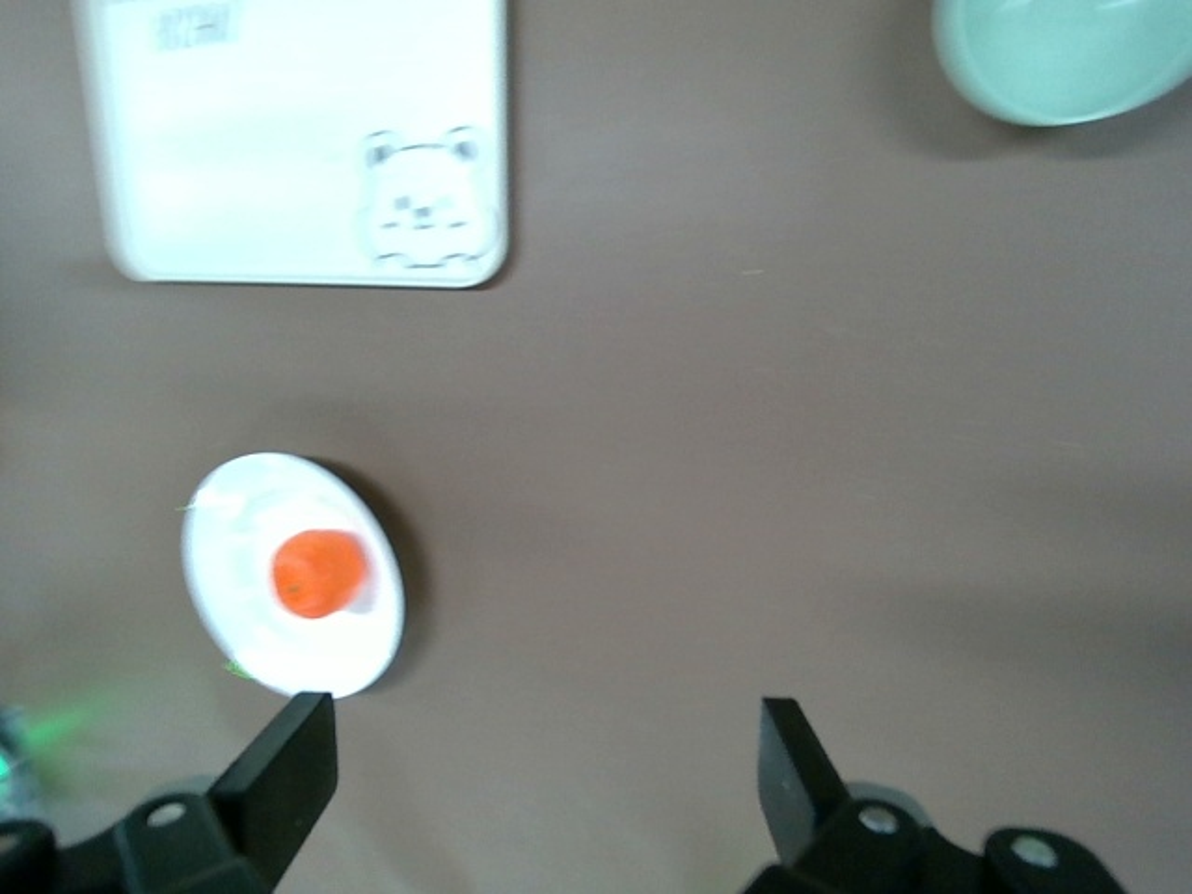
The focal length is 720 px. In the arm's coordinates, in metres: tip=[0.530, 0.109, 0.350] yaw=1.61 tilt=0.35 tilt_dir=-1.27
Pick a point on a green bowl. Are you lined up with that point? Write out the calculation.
Green bowl: at (1045, 64)
Where the gripper would land: (750, 435)
Gap right in the image ≈ 0.155 m
Gap up in the image ≈ 0.215 m
Image right, in the arm's axes = (cos(yaw), sin(yaw)) = (cos(1.61), sin(1.61)) = (-0.039, 0.999)
Image up, in the arm's axes = (-sin(yaw), cos(yaw)) = (-0.999, -0.039)
Move = gap right × image right + gap up × image up = 0.155 × (-0.039, 0.999) + 0.215 × (-0.999, -0.039) = (-0.221, 0.146) m
Target = tip + move = (0.530, 0.109) + (-0.221, 0.146) = (0.309, 0.255) m
Distance to move = √((-0.221)² + 0.146²) = 0.265 m
Lined up (within 0.02 m)? 0.265 ≥ 0.02, so no
